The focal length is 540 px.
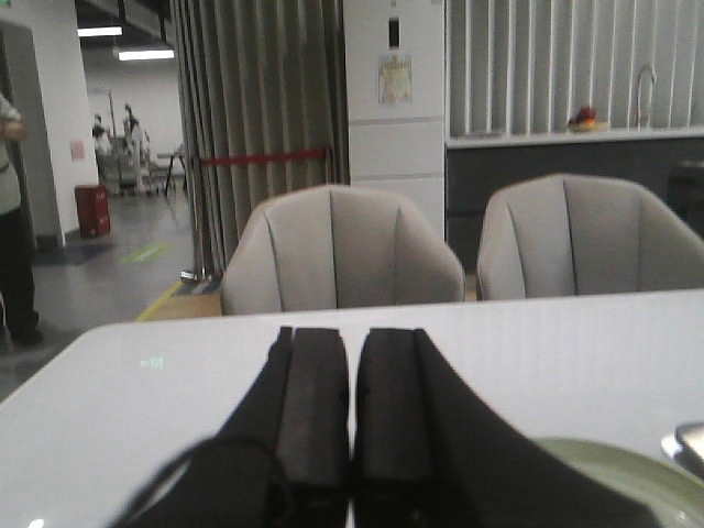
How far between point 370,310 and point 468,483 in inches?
31.96

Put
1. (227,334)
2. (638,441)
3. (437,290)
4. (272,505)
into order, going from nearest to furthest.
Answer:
(272,505) → (638,441) → (227,334) → (437,290)

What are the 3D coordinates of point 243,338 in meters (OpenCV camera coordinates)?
(-0.158, 0.142, 0.780)

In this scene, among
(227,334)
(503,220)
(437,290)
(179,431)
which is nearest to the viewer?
(179,431)

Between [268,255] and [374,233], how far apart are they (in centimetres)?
23.2

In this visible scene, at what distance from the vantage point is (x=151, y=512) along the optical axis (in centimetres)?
6.3

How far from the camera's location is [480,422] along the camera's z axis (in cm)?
7.8

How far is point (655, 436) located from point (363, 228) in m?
0.75

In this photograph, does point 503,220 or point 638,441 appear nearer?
point 638,441

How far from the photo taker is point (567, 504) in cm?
6.2

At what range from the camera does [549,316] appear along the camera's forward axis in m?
0.82

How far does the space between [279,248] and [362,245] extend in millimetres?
179

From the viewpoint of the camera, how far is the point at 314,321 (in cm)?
83.2

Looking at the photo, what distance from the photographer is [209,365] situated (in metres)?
0.70

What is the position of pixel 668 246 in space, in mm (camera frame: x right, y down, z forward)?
(648, 15, 1119)

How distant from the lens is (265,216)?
3.765 feet

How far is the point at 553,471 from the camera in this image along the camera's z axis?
0.07m

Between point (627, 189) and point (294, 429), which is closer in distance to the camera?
point (294, 429)

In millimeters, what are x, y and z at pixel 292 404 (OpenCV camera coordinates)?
(-10, 26, 86)

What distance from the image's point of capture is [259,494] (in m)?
0.07

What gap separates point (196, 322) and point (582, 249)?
84.0cm
